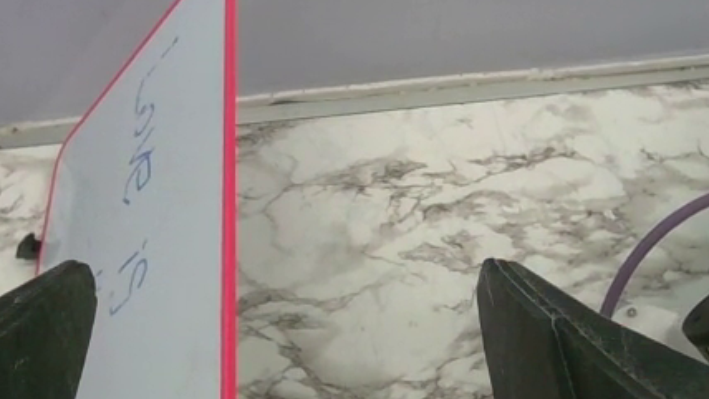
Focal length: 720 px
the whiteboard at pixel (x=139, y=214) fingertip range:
34.4 cm
